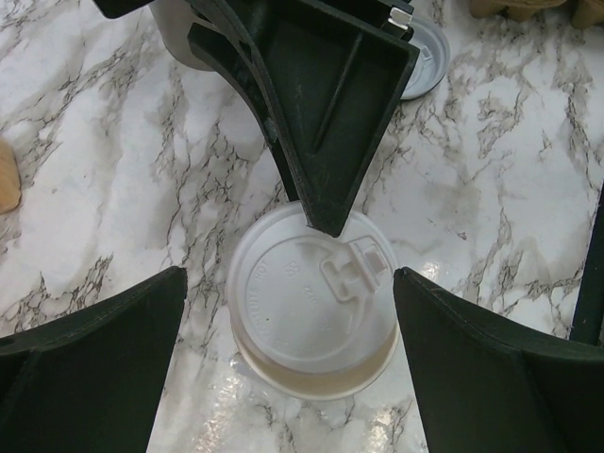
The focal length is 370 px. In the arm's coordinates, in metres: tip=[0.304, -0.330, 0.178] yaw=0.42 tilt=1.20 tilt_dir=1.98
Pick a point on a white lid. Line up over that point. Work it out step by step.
White lid: at (311, 302)
Spot straight below the gripper: (289, 287)
Gap right in the picture ≈ 0.010 m
Gap up in the picture ≈ -0.007 m
Picture right, in the arm's axes = (cos(yaw), sin(yaw)) = (cos(0.42), sin(0.42)) = (0.913, 0.408)
Picture up, in the arm's axes = (-sin(yaw), cos(yaw)) = (-0.408, 0.913)
Move = gap right × picture right + gap up × picture up = 0.010 × (0.913, 0.408) + (-0.007) × (-0.408, 0.913) = (0.012, -0.002) m
New position = tip + move = (0.304, -0.330) + (0.012, -0.002) = (0.316, -0.332) m
Length of the move = √(0.012² + (-0.002)²) = 0.012 m
Already lined up (within 0.02 m)? 0.012 < 0.02, so yes
